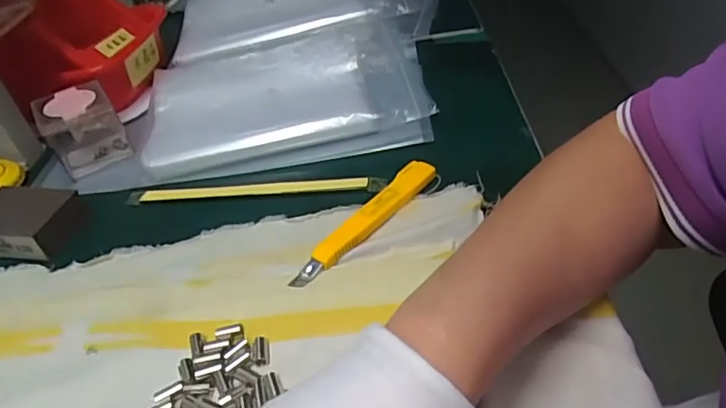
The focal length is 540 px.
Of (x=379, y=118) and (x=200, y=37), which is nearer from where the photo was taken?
(x=379, y=118)

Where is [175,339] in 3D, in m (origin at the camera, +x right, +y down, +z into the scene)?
(-0.107, 0.077, 0.323)

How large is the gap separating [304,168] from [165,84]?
0.17m

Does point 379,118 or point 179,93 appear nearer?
point 379,118

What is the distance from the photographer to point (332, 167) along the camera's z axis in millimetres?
432

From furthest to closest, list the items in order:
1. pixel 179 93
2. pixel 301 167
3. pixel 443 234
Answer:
pixel 179 93 > pixel 301 167 > pixel 443 234

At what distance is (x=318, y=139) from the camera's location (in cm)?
44.5

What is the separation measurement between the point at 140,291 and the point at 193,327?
5.7 centimetres

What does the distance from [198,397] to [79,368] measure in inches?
3.08

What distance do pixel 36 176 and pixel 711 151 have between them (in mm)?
531

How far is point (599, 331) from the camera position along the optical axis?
279 millimetres

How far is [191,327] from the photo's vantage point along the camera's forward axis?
32.6cm

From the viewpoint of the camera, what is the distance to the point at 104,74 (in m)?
0.51

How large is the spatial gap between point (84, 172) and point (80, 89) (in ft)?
0.23

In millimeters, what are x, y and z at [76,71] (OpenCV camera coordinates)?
(-254, -119, 494)

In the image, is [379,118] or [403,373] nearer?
[403,373]

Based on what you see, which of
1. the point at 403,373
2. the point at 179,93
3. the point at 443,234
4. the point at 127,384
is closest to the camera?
the point at 403,373

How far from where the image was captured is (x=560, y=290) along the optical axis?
0.833 ft

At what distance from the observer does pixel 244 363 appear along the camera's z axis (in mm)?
301

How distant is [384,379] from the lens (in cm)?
20.8

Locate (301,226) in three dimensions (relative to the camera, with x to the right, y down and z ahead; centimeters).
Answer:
(-4.2, 1.5, 38.3)

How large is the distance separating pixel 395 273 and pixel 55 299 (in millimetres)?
218

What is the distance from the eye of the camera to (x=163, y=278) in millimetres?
366
